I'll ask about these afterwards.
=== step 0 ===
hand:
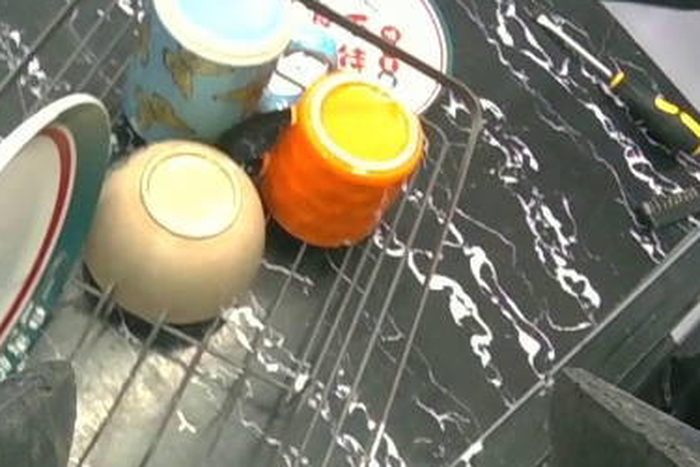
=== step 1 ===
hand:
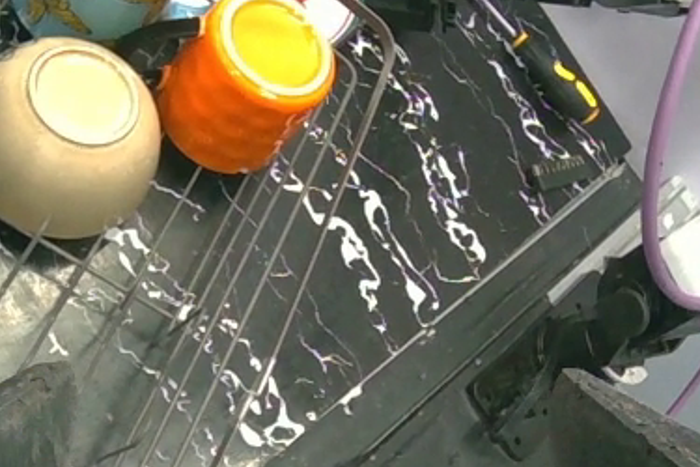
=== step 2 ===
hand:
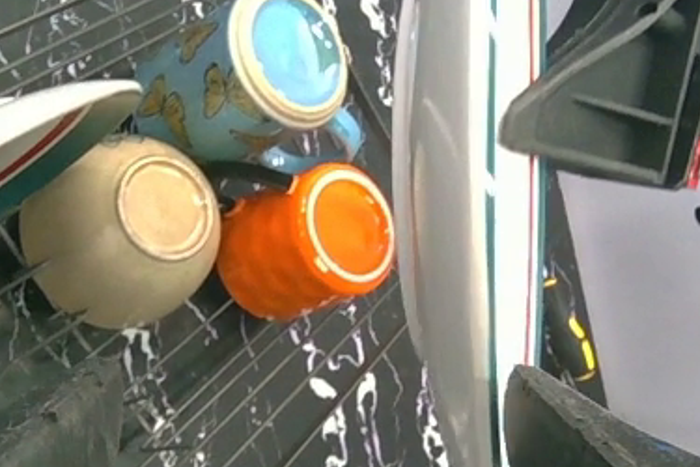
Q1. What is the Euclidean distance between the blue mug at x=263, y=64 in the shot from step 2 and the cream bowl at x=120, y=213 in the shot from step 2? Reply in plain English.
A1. I'd say 10.9 centimetres.

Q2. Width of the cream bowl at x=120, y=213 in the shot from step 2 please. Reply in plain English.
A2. Around 10.9 centimetres across.

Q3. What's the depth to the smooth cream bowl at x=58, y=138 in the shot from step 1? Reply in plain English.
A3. Roughly 40.8 centimetres.

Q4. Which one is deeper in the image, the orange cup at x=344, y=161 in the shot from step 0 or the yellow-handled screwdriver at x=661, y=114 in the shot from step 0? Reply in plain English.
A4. My answer is the yellow-handled screwdriver.

